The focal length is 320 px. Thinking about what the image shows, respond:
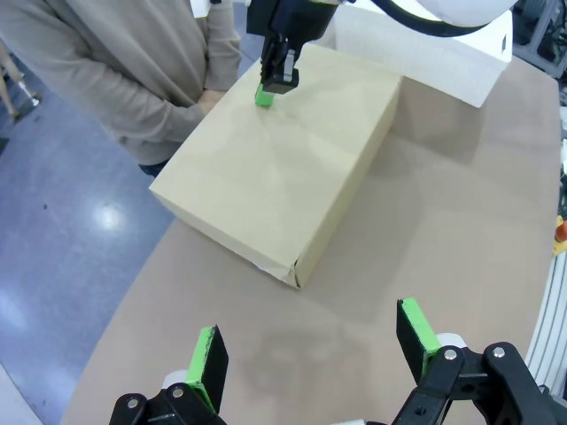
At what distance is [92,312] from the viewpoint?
1.411 m

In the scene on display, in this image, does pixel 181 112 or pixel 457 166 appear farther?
pixel 181 112

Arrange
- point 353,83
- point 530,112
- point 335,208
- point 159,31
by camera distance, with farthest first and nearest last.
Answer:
point 530,112
point 159,31
point 353,83
point 335,208

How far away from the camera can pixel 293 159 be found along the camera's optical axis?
1.255 feet

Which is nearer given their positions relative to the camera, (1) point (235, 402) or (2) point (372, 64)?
(1) point (235, 402)

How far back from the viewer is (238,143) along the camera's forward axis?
397 mm

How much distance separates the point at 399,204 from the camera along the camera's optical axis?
0.477 metres

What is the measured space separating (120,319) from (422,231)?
0.486m

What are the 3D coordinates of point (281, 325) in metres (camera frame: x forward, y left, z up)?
(0.424, 0.006, -0.146)

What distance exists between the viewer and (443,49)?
0.465m

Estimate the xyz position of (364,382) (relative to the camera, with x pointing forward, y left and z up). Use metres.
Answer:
(0.382, -0.105, -0.219)

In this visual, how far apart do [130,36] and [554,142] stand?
841mm

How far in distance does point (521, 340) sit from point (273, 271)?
1.290 ft

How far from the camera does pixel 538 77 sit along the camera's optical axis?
564 mm

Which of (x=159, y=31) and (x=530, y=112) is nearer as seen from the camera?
(x=159, y=31)

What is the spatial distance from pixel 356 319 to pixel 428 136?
0.339 meters

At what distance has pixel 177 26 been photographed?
1.664ft

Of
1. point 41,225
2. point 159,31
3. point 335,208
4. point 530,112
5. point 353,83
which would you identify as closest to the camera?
point 335,208

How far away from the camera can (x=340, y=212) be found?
0.434 meters

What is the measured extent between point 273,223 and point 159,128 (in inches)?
13.61

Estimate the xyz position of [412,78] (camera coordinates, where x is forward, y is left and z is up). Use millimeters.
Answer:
(575, -257, 283)

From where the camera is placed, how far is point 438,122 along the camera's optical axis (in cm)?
53.2

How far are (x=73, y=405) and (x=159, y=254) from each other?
12.37 inches
